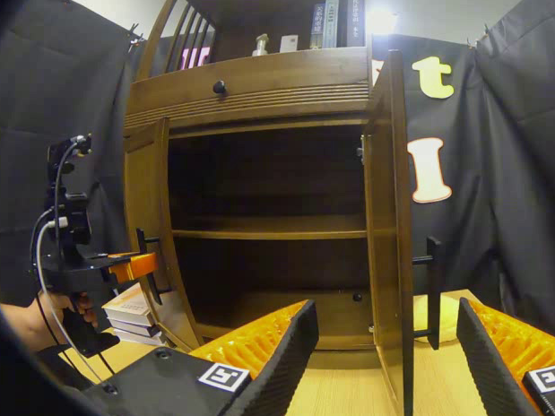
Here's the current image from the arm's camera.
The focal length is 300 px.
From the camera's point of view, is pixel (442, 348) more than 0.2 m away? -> Yes
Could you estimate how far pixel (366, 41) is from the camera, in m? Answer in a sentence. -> Measured from the camera, pixel (366, 41) is 0.440 m away.
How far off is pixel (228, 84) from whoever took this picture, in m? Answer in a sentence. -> From the lens, pixel (228, 84) is about 0.499 m away.
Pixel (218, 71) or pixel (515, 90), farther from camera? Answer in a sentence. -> Of pixel (218, 71) and pixel (515, 90), the more distant from the viewpoint is pixel (515, 90).
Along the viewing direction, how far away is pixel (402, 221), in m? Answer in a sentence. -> From where the picture was taken, pixel (402, 221) is about 0.190 m away.
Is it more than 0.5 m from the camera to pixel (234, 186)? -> Yes
